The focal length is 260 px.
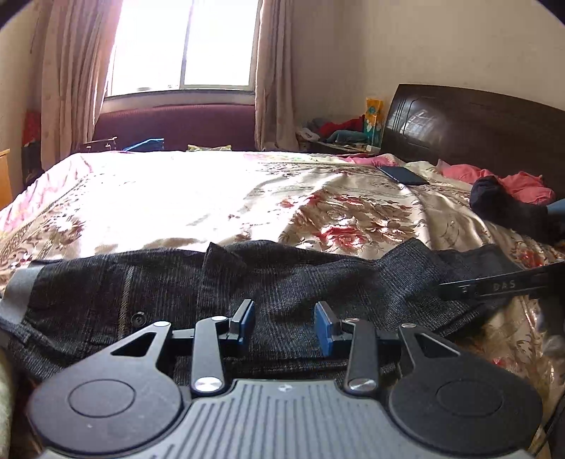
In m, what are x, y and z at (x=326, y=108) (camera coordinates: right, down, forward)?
(0.388, -1.285, 2.206)

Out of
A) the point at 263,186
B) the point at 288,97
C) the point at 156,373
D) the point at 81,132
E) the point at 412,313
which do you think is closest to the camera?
the point at 156,373

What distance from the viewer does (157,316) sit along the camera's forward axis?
0.21 m

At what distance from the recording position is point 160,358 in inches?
2.75

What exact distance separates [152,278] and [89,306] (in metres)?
0.07

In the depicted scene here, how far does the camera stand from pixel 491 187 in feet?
2.02

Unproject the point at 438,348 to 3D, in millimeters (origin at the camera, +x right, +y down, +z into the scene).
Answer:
(53, 35, 74)

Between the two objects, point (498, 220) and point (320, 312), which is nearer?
point (320, 312)

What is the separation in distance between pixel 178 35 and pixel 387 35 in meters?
1.84

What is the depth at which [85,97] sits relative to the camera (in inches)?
54.27

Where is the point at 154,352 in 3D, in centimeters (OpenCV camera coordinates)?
(-4.1, 3.3, 7.0)

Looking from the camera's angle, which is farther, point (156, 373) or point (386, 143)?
point (386, 143)

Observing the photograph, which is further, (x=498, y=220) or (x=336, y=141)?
(x=336, y=141)

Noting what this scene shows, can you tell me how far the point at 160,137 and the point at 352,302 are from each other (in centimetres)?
209.0

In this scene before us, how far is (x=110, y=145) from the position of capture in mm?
1511

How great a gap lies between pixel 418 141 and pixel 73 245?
5.533ft

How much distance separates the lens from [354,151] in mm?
1704

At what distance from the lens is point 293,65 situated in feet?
6.40

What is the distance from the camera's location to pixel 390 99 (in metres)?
1.63

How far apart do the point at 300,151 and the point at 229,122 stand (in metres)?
0.66

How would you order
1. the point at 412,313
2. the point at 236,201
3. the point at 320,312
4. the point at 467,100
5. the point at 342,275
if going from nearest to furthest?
the point at 320,312 < the point at 412,313 < the point at 342,275 < the point at 236,201 < the point at 467,100

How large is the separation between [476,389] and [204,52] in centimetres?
271.9

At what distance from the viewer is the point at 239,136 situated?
2065mm
